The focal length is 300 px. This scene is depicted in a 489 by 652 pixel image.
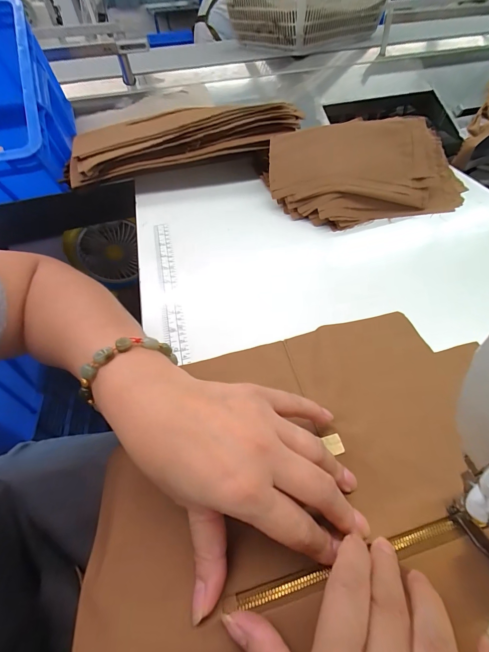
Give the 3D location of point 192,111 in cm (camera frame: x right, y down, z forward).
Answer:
(-8.8, -37.1, 50.0)

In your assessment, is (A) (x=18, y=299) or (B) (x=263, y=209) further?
(B) (x=263, y=209)

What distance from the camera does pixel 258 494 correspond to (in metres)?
0.17

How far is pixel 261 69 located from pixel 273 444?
0.94m

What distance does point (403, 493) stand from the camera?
0.22m

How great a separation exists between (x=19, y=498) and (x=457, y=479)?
15.65 inches

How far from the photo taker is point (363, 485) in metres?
0.22

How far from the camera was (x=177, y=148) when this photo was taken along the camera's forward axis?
46.5 centimetres

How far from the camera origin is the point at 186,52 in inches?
36.44

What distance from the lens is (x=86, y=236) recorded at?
2.649 ft

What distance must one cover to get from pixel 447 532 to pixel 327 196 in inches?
14.52

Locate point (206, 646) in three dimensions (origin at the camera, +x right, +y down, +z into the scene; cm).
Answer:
(-2.0, 17.5, 18.2)

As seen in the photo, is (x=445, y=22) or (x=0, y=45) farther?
(x=445, y=22)

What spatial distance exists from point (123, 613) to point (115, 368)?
143mm

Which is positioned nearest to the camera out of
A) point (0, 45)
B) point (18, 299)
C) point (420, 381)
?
point (420, 381)

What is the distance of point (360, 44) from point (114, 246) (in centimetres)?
94.3

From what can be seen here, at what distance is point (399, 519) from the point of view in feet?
0.68

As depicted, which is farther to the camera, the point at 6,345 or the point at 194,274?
the point at 194,274

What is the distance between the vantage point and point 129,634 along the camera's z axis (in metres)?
0.19

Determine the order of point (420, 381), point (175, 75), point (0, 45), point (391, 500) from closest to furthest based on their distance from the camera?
point (391, 500) < point (420, 381) < point (0, 45) < point (175, 75)

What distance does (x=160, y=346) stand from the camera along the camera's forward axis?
247 millimetres

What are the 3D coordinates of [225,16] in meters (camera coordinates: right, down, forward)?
(-0.098, -1.628, 1.483)

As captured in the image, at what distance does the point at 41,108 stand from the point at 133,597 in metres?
0.66
